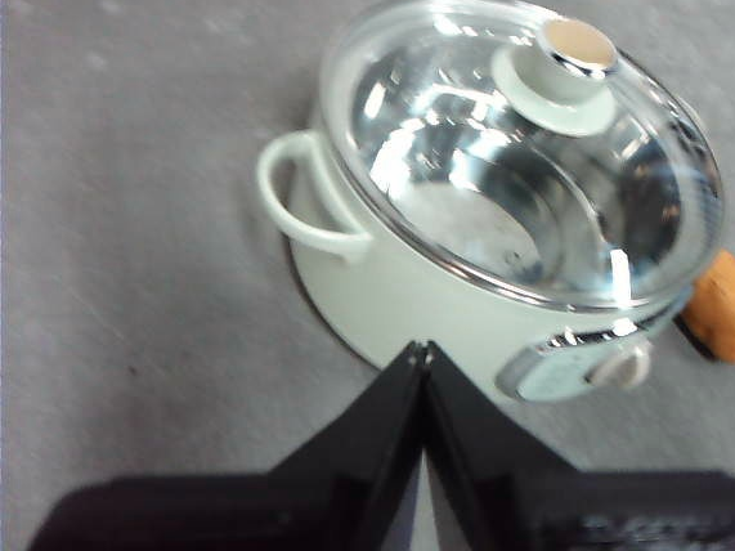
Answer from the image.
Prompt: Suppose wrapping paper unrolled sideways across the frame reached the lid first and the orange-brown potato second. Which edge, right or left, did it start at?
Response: Left.

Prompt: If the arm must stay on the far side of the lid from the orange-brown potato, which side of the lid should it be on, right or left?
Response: Left.

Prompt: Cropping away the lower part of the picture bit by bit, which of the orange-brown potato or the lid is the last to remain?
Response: The lid.

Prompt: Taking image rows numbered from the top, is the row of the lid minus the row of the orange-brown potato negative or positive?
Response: Negative.

